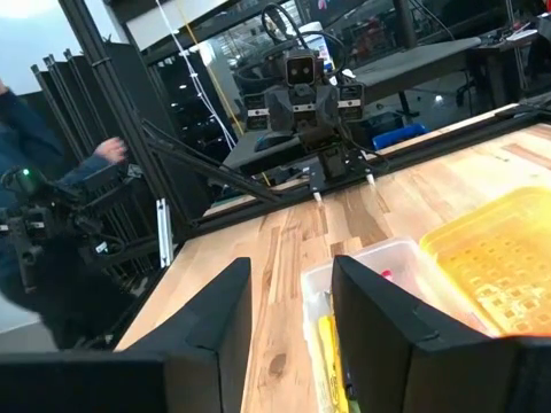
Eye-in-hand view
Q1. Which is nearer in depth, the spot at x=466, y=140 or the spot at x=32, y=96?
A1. spot at x=466, y=140

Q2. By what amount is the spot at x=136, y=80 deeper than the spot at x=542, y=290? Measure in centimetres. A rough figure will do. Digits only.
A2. 278

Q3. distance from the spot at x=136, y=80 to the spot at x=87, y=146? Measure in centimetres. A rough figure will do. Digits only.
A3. 70

